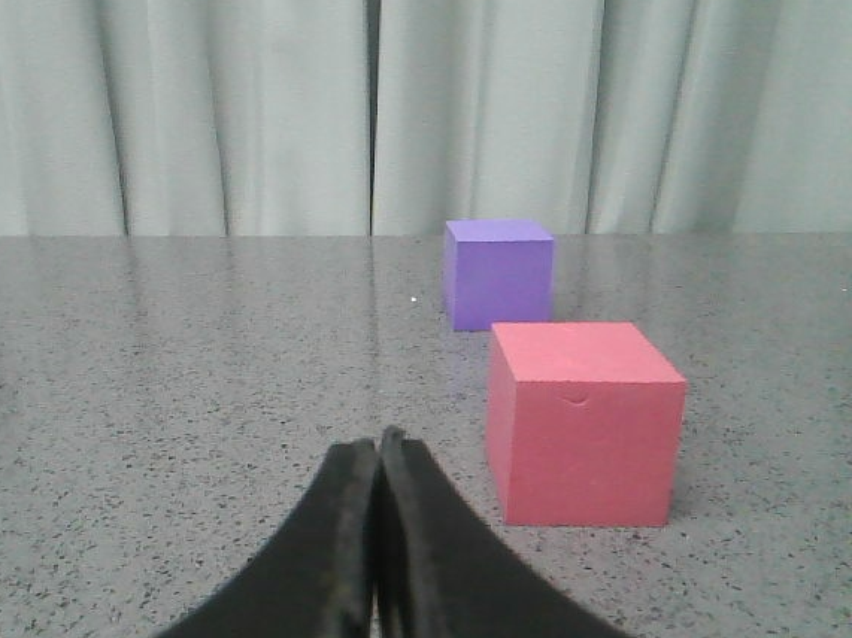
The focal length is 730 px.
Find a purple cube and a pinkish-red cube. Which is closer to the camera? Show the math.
Purple cube: pixel (499, 260), depth: about 45.1 cm
Pinkish-red cube: pixel (585, 398), depth: about 25.7 cm
Comparison: 25.7 < 45.1
Answer: pinkish-red cube
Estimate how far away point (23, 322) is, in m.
0.489
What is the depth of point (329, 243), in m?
0.691
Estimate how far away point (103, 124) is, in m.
0.678
